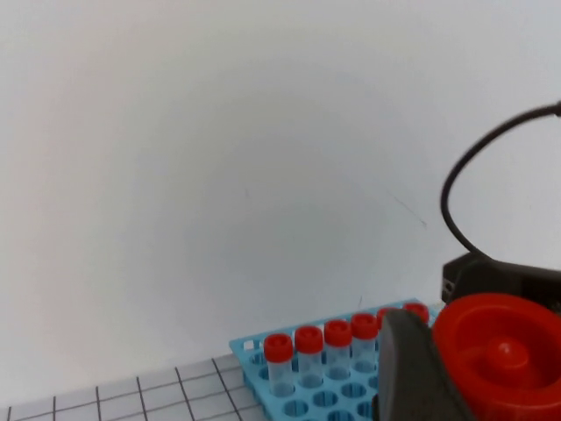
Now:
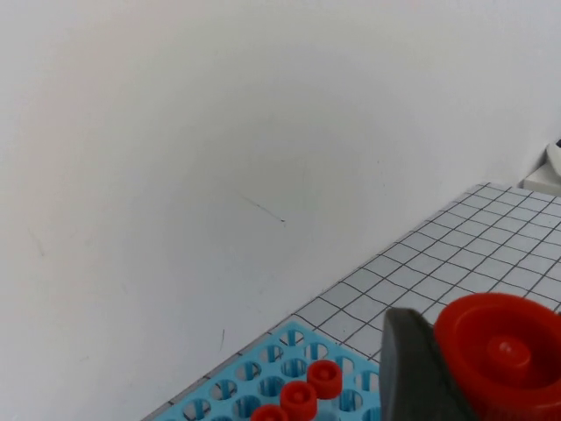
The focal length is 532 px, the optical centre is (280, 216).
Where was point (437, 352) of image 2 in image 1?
on the gripper
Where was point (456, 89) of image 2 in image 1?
out of view
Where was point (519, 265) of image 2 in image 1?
out of view
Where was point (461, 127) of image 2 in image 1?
out of view
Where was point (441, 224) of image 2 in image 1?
out of view
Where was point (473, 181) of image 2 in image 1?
out of view
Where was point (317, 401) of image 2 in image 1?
hidden
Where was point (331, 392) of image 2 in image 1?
hidden
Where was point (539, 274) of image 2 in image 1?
out of view
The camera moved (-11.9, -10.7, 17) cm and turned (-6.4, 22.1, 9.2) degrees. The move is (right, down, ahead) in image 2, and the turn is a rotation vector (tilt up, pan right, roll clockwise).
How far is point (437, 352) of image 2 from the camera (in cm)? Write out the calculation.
In image 1: it moves with the camera, so can't triangulate
Depth by eye ≈ 9.2 cm
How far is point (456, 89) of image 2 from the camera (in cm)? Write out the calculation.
In image 1: out of view, so can't triangulate
Depth by eye ≈ 73.6 cm
